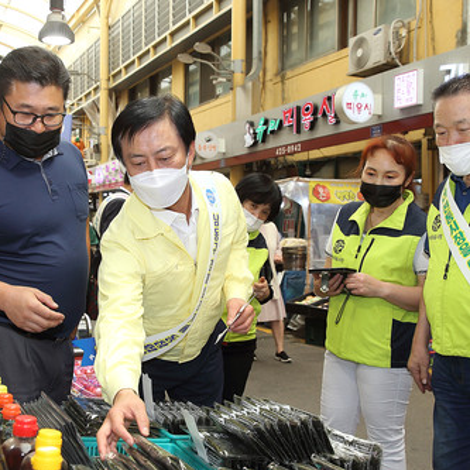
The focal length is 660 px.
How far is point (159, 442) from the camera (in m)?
1.720
